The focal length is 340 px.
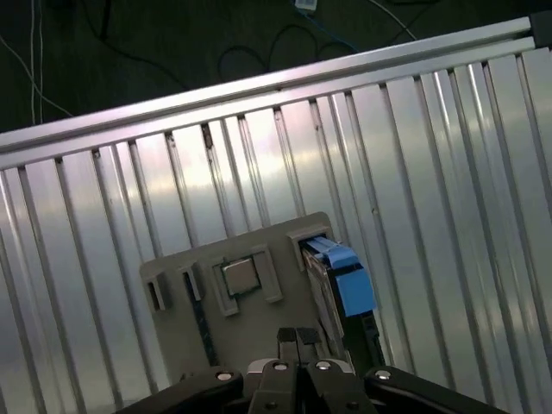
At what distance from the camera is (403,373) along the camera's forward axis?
11.0cm

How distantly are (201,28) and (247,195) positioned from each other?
1.065 m

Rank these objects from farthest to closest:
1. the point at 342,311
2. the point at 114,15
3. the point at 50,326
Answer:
the point at 114,15, the point at 50,326, the point at 342,311

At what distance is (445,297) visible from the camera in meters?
0.376

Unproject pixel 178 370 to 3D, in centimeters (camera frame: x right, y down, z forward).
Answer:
(-10.1, 16.7, 35.8)

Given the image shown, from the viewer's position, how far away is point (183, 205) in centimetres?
37.0

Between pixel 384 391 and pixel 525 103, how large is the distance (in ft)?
1.359

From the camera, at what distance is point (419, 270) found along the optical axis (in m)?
0.375

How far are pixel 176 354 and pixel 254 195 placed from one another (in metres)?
0.188

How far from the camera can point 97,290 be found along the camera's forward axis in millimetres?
363

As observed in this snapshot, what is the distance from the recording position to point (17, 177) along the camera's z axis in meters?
0.359

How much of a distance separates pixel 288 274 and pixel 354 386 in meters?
0.260

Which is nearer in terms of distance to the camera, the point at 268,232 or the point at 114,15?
the point at 268,232

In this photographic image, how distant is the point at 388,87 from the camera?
1.227ft

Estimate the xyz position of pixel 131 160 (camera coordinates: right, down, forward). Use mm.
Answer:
(-153, -55, 364)

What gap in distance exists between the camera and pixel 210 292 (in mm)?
358

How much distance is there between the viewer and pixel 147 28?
1.191 meters

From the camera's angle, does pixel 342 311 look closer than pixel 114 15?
Yes

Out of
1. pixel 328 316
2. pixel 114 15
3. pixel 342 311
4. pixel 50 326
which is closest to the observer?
pixel 342 311

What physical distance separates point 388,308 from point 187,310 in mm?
217

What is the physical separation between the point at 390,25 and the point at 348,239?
1.150m

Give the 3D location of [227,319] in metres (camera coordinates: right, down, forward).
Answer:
(-0.050, 0.113, 0.359)

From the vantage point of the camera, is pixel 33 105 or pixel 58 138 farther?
pixel 33 105
